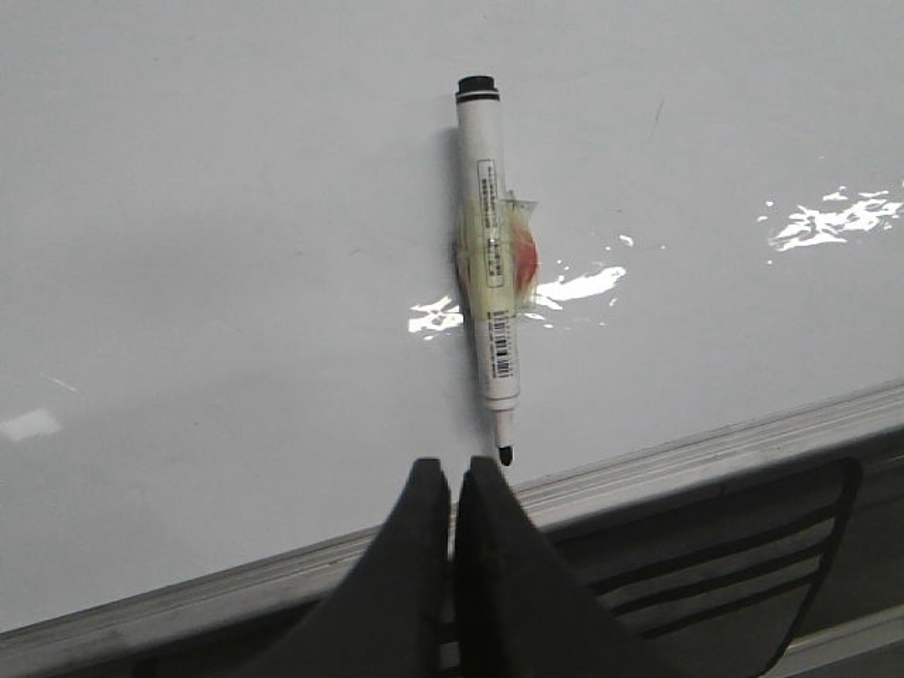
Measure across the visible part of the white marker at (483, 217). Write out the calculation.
Real size ≈ 14.0 cm
Edges: (472, 76), (502, 462)
Apparent size = √((502 - 472)² + (462 - 76)²) = 387 px
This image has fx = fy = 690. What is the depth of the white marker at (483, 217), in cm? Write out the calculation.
Depth = focal length · real size / apparent size = 690 · 14.0 / 387 = 25.0 cm
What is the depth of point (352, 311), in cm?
26.3
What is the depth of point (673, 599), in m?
0.425
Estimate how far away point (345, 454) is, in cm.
26.5
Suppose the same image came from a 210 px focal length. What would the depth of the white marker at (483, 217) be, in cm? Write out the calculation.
Depth = focal length · real size / apparent size = 210 · 14.0 / 387 = 7.6 cm
